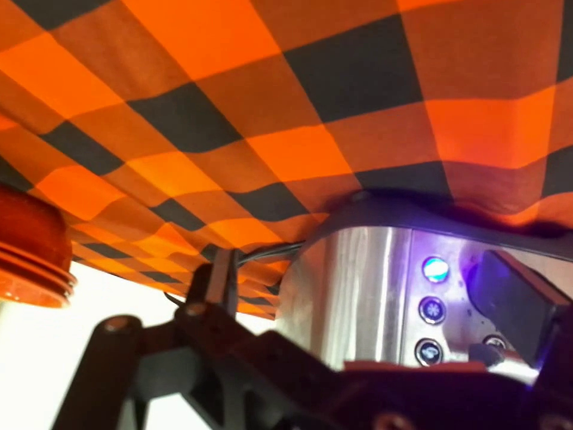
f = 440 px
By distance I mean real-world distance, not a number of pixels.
Going straight from pixel (6, 401) to pixel (91, 193) covers 686 mm.
In camera coordinates, pixel (285, 399) has a depth of 81 mm.
Seen from the camera, pixel (91, 193) lies at a depth of 279 mm.
Of pixel (106, 235) and pixel (88, 364), the more distant from the viewpoint is pixel (106, 235).
Measured from the camera, pixel (39, 119) is 214 mm away.
